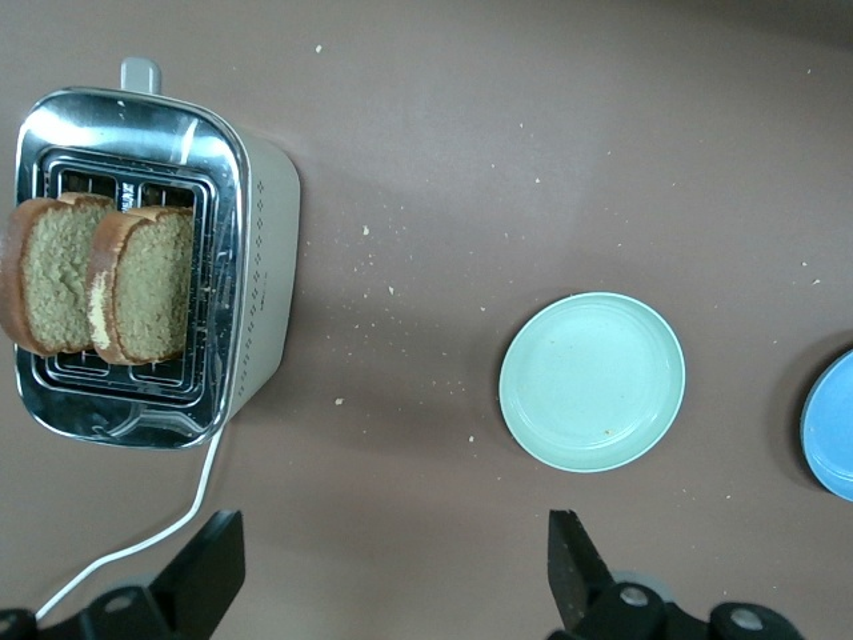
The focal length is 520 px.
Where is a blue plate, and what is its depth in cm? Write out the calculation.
Pixel: (593, 367)
Opposite edges: (525, 449), (659, 315)
Apparent size = sqrt((659 - 525)**2 + (449 - 315)**2) = 190 px
Real size ~ 20.0 cm
Distance from the camera = focal length * real size / apparent size = 520 * 20.0 / 190 = 54.7 cm
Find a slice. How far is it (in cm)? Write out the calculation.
Pixel: (140, 260)
Opposite edges: (132, 365), (143, 208)
Apparent size = sqrt((143 - 132)**2 + (365 - 208)**2) = 157 px
Real size ~ 10.3 cm
Distance from the camera = focal length * real size / apparent size = 520 * 10.3 / 157 = 34.1 cm
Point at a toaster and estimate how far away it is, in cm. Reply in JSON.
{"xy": [140, 147], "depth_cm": 33.4}
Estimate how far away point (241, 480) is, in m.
0.580
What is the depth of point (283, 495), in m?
0.585
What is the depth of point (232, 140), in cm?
34.0
